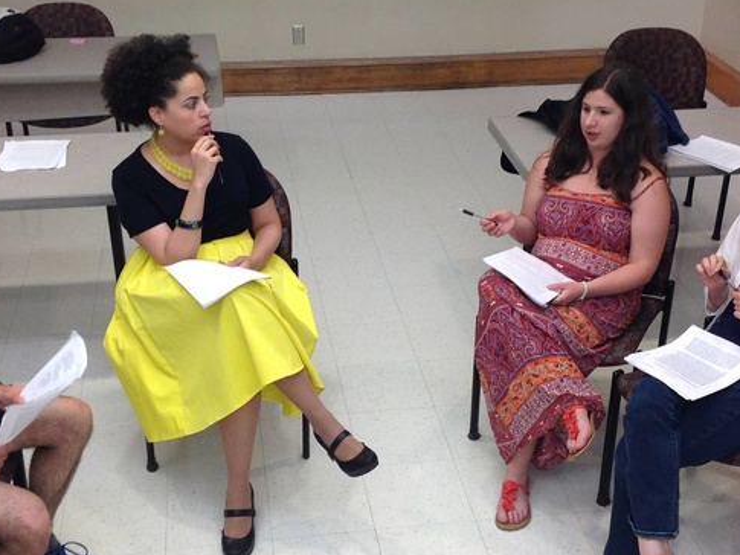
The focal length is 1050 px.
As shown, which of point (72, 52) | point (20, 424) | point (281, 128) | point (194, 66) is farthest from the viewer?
point (281, 128)

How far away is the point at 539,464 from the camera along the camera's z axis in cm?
282

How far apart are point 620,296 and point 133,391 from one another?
1.34 m

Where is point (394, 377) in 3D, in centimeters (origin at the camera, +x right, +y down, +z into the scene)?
(8, 33, 344)

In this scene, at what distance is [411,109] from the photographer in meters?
5.78

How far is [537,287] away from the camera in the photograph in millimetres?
2852

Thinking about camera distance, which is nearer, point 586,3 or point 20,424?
point 20,424

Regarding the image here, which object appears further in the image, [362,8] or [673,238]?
[362,8]

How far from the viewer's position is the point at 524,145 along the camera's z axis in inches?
137

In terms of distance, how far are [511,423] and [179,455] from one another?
995 millimetres

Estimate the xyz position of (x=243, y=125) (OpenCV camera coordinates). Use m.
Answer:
(-0.67, -0.80, 5.58)

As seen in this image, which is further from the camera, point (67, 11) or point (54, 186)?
point (67, 11)

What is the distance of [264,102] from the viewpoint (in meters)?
5.90

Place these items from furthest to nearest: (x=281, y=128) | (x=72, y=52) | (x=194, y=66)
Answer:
(x=281, y=128), (x=72, y=52), (x=194, y=66)

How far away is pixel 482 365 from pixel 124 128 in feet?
8.81

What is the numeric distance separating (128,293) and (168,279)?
0.39 feet

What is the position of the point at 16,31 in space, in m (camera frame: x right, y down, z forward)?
(-1.43, -1.00, 4.25)

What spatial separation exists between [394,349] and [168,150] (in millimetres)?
1153

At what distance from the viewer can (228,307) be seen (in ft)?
8.75

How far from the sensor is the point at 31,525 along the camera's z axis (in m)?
2.21

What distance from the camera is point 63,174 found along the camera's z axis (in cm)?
324

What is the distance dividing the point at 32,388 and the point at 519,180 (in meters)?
3.07

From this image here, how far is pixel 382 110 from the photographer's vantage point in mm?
5773
